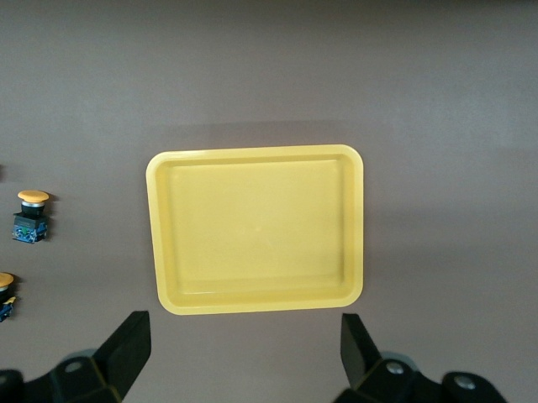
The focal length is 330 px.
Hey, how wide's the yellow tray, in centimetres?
About 33.0 cm.
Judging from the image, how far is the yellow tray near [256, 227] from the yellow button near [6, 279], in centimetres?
Somewhere around 41.8 cm.
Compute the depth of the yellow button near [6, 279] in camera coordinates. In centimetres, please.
Estimated at 52.7 cm.
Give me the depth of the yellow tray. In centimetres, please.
I'd say 53.8 cm.
